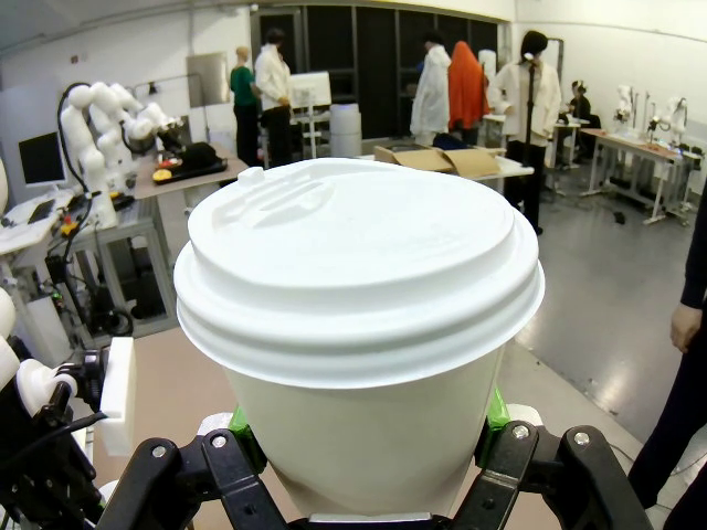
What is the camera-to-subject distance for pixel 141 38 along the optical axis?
14.893 ft

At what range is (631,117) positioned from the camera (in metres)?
3.89

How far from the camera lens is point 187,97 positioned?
17.259 feet

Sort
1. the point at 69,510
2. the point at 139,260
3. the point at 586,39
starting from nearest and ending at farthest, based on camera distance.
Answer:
1. the point at 69,510
2. the point at 139,260
3. the point at 586,39

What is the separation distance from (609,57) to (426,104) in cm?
388.9

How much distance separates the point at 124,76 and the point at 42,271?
170.52 inches

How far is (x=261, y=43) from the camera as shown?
5.34 m

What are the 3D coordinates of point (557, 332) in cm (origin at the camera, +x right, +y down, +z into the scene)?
(121.2, 34.9, 217.1)

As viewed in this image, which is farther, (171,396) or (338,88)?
(338,88)

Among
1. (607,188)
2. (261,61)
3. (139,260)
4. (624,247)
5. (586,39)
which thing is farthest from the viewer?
(586,39)

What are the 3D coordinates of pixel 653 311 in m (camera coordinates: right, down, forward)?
(2.096, 0.264, 2.258)

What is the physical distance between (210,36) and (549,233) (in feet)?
17.32

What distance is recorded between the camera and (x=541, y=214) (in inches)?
148.53

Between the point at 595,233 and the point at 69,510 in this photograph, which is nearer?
the point at 69,510

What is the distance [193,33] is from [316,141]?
2593mm

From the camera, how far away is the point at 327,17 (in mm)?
5484

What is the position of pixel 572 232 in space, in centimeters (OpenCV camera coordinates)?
(206.6, -39.3, 340.1)

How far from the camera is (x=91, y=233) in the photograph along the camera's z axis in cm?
167.4

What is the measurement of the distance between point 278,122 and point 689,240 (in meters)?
4.57

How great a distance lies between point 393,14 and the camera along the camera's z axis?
5.85 meters

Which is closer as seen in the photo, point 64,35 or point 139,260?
point 139,260

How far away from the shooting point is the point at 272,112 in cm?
385.6

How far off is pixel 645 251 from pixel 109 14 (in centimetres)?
704.8
